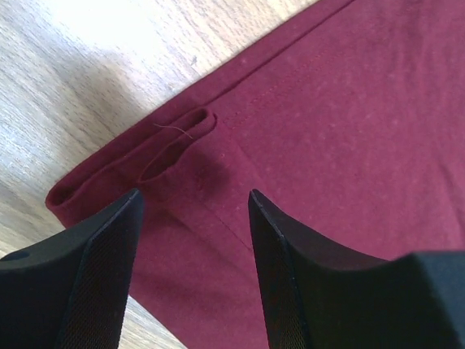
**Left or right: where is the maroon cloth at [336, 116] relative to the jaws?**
Right.

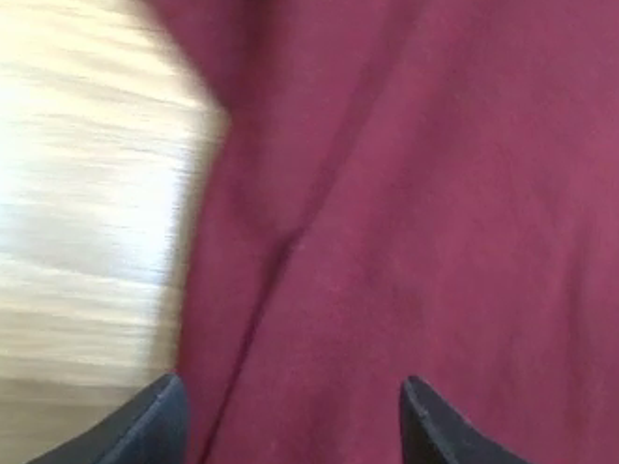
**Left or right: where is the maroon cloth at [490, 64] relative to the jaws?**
Right.

